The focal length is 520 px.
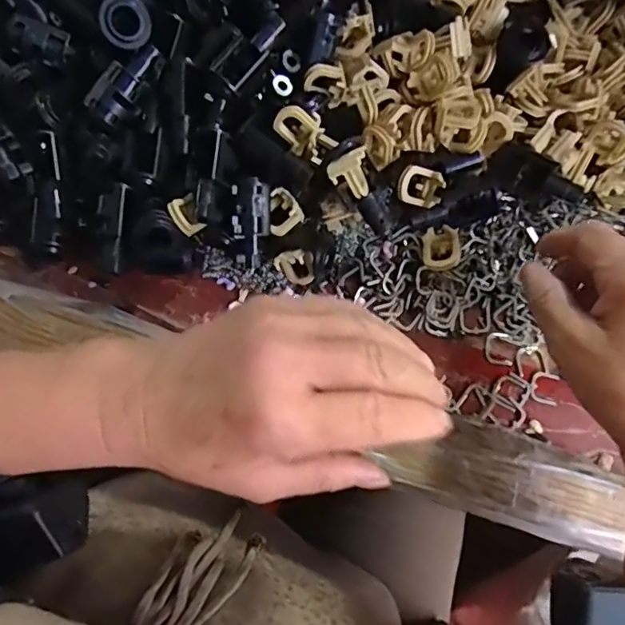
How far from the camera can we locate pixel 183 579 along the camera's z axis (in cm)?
26.6

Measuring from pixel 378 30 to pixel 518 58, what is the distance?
8.8 centimetres

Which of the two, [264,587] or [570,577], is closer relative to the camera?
[570,577]

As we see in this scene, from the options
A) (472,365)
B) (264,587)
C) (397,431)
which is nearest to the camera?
(397,431)

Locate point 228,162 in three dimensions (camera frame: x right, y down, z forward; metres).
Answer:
(-0.048, -0.086, 0.299)

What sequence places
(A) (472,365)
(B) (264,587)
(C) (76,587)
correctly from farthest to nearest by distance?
(A) (472,365) > (B) (264,587) > (C) (76,587)

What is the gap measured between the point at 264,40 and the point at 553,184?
18.9 centimetres

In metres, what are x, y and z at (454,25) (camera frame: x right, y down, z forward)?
(0.083, -0.168, 0.306)

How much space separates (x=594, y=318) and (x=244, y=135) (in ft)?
0.68

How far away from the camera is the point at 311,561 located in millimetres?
356

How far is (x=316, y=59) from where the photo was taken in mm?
305

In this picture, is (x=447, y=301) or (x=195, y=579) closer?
(x=195, y=579)

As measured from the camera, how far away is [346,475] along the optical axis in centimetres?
20.4

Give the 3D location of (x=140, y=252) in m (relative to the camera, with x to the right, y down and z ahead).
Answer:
(-0.100, -0.035, 0.304)

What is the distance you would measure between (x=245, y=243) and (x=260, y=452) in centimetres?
16.4

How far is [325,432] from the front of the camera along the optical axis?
0.17 m

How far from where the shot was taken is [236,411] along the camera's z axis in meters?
0.17

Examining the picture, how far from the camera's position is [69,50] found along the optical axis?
31.8 centimetres

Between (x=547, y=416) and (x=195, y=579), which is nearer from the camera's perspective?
(x=195, y=579)

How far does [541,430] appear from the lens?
31.3 cm

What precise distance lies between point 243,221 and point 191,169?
44 millimetres

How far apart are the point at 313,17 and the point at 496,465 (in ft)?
0.92

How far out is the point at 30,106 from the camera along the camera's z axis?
11.86 inches
